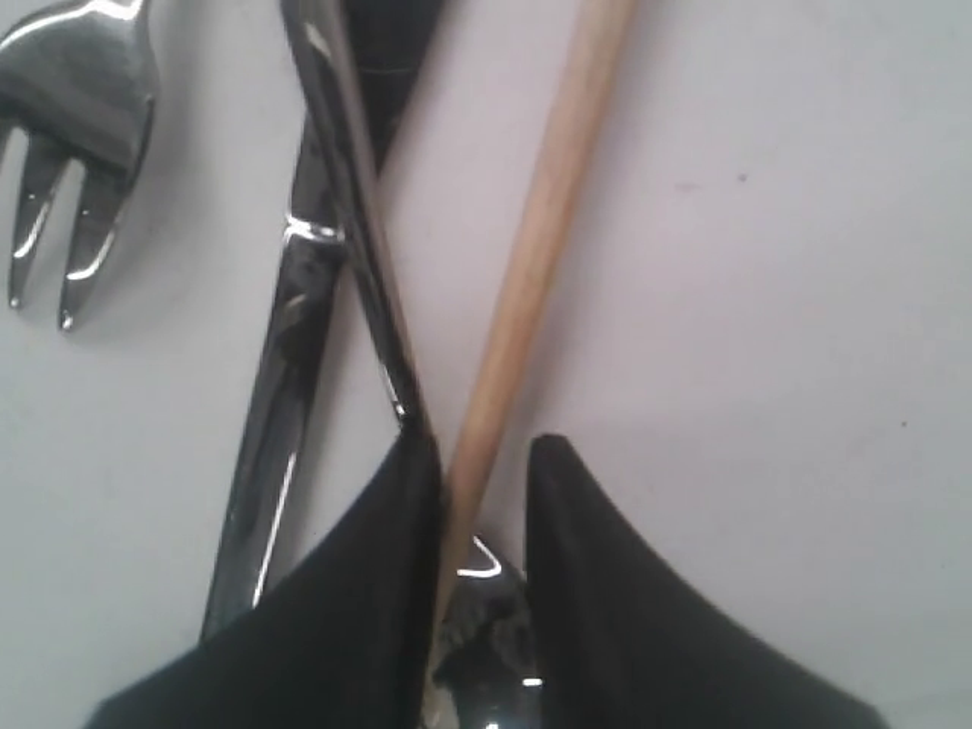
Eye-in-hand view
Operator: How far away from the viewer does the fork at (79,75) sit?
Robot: Approx. 109 mm
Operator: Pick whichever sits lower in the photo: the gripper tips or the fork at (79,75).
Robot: The gripper tips
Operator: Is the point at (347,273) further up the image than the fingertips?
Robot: Yes
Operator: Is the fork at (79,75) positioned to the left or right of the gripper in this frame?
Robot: Left
